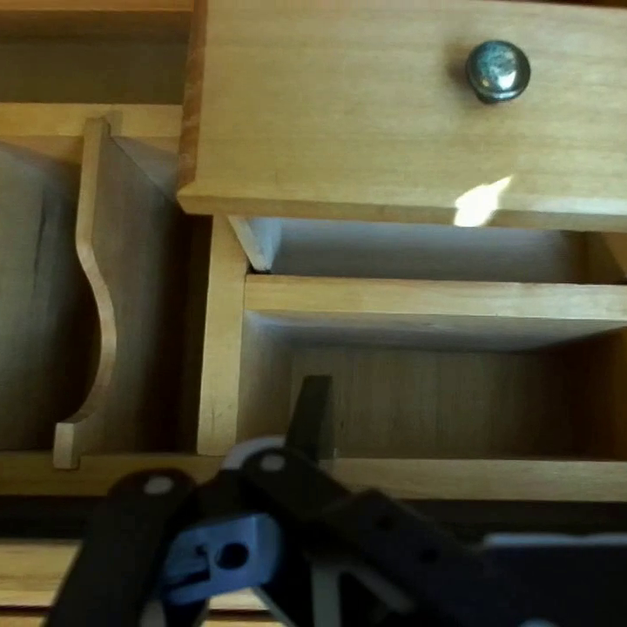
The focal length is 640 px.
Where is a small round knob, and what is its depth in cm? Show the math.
Pixel: (500, 72)
Edges: (467, 78), (529, 63)
Size in the image = sqrt((529 - 467)^2 + (78 - 63)^2) = 64 px
Real size: about 2.1 cm
Distance from the camera = focal length * real size / size in the image = 640 * 2.1 / 64 = 21.0 cm
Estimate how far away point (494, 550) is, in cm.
9.4
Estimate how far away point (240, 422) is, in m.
0.307
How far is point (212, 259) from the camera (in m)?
0.309
